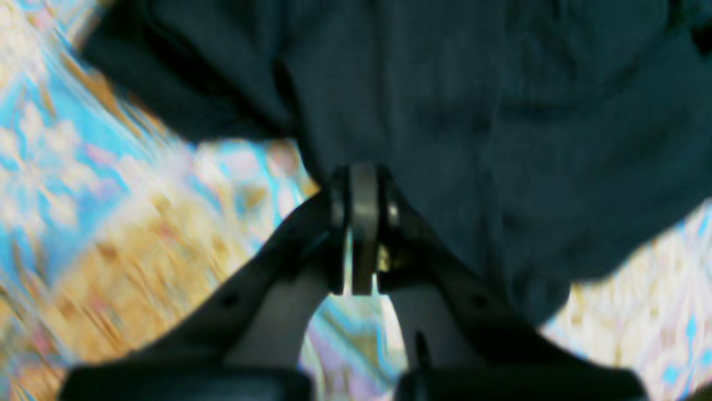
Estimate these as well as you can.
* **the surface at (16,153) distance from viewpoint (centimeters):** 14.4
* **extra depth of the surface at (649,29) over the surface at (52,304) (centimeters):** 3.3
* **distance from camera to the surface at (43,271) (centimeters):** 14.4
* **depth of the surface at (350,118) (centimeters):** 15.9
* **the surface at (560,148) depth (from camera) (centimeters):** 17.5
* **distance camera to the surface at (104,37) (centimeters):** 15.0
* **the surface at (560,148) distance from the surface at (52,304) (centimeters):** 27.9
